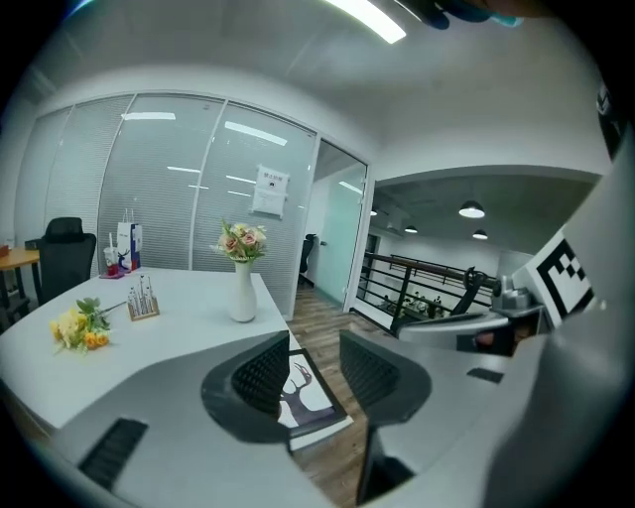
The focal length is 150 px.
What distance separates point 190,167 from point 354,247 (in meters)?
2.102

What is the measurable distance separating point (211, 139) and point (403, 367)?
70.24 inches

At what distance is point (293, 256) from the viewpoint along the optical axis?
1.623 meters

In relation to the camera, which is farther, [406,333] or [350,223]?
[350,223]

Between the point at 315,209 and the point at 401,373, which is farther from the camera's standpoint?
the point at 315,209

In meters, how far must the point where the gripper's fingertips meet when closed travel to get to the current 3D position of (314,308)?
2.172

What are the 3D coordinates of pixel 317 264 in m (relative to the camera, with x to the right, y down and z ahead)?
(0.028, 0.169, 2.821)

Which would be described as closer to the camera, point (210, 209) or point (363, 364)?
point (363, 364)

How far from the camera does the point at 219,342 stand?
0.322 meters

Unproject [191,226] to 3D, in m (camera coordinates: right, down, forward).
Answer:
(-1.097, -0.255, 1.081)

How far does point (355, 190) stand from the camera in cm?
210.8

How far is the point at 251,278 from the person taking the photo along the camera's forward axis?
88.8 centimetres

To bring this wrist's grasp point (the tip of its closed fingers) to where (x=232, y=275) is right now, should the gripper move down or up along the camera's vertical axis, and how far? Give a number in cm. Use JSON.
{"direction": "down", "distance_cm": 7.4}

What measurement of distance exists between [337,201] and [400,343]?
2.563 m

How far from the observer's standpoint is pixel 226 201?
1201 mm

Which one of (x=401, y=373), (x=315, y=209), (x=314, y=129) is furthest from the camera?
(x=315, y=209)

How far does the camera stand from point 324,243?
2663 millimetres

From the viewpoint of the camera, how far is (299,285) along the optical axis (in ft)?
9.933

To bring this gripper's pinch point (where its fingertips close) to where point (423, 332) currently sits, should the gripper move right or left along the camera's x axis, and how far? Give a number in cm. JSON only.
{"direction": "right", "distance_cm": 8.4}

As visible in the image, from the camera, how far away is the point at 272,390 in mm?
79

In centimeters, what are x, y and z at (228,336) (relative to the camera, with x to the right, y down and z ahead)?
(-24.8, 23.0, 35.6)

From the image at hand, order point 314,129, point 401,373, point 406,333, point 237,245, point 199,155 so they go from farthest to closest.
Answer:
point 314,129 > point 199,155 > point 237,245 > point 406,333 > point 401,373

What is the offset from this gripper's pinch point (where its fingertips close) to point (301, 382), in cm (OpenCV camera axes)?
(-4.0, 20.9, 14.3)

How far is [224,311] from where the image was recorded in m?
0.479

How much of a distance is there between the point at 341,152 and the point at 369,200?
2.555ft

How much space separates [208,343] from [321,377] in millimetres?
296

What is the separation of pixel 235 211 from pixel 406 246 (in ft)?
17.539
